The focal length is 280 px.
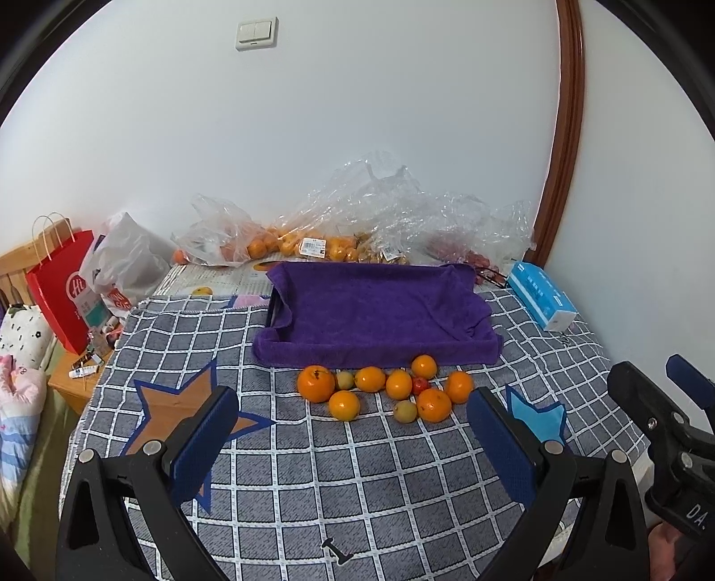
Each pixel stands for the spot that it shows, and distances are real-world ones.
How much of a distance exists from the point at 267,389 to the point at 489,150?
0.697 meters

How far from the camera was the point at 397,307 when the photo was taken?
17.85 inches

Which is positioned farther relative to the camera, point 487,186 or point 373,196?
point 487,186

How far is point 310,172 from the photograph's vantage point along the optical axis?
0.548 metres

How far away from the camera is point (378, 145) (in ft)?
1.717

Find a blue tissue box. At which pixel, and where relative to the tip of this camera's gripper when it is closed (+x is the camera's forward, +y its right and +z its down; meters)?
[540,294], offset (0.306, 0.359, -0.065)

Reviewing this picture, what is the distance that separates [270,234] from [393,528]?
57.5 centimetres

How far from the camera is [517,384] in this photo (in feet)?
1.097

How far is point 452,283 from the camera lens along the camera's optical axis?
0.487 metres

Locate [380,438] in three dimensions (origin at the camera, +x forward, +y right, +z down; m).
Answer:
(0.270, 0.028, 0.136)

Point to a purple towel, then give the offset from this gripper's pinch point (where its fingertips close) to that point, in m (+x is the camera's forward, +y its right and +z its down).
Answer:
(379,308), offset (0.317, 0.043, -0.039)

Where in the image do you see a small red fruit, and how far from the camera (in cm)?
(420, 384), 31.5 cm

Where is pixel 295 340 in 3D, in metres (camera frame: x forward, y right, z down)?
(0.372, -0.080, 0.041)

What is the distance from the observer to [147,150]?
43.4 cm

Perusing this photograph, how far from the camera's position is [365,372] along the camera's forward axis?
1.036 feet

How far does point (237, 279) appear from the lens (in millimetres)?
483

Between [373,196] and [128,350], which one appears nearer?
[128,350]

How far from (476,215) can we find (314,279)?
32.0 cm

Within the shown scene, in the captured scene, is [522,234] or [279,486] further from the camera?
[522,234]

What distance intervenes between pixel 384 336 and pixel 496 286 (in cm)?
31.8

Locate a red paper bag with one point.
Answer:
(63, 286)
